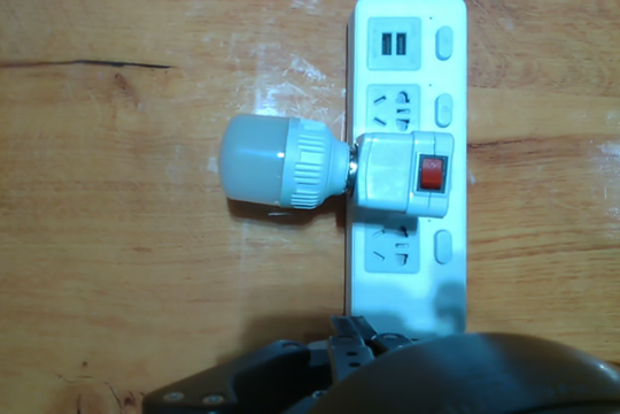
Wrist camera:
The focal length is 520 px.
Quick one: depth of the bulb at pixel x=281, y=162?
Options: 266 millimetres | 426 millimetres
266 millimetres
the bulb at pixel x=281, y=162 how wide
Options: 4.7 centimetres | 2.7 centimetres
4.7 centimetres
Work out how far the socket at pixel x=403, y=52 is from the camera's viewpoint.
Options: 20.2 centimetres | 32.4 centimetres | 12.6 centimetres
32.4 centimetres
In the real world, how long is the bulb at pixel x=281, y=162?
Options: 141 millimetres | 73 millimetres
73 millimetres
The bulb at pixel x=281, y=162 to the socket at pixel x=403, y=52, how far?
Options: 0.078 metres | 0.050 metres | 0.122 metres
0.122 metres
